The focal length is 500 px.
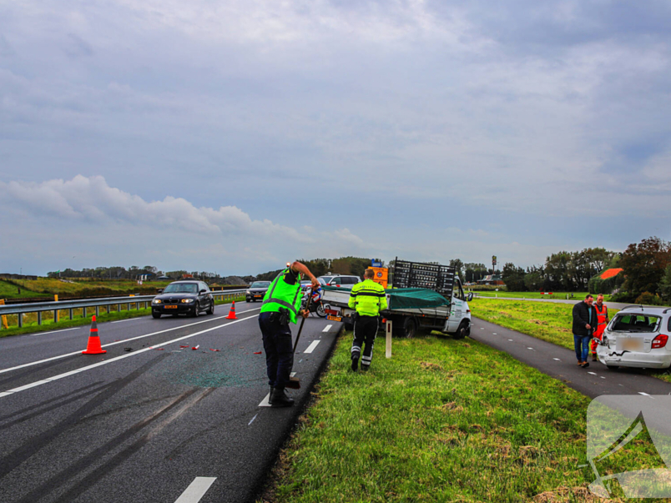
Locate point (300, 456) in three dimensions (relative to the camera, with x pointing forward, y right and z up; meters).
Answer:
(4.95, -0.34, -2.02)

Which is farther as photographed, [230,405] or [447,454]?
[230,405]

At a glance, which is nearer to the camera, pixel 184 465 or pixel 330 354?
pixel 184 465

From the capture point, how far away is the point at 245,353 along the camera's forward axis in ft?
38.9

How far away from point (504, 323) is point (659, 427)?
22488mm

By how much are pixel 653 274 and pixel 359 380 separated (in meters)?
61.0

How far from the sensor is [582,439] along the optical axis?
6057 millimetres

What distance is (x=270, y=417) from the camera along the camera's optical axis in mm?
6443

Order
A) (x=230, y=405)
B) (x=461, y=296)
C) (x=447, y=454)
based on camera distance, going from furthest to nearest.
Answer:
(x=461, y=296)
(x=230, y=405)
(x=447, y=454)

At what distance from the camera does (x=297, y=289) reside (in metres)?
7.57

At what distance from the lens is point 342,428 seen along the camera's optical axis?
5.86m

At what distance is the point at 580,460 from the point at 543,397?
3424 millimetres

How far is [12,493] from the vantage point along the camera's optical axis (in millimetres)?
4033

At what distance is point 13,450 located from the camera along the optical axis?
16.4 feet

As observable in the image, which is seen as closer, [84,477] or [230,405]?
[84,477]

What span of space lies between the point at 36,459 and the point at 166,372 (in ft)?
14.7

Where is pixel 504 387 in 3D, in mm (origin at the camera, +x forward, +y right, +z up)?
(9113, 3103, -2500)

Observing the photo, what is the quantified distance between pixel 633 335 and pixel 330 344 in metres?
7.90

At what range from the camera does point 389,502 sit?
396 centimetres

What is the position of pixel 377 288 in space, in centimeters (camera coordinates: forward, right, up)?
(1046, 89, -77)

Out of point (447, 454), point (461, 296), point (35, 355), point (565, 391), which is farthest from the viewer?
point (461, 296)

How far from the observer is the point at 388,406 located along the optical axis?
23.3ft

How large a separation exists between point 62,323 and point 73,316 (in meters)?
3.05
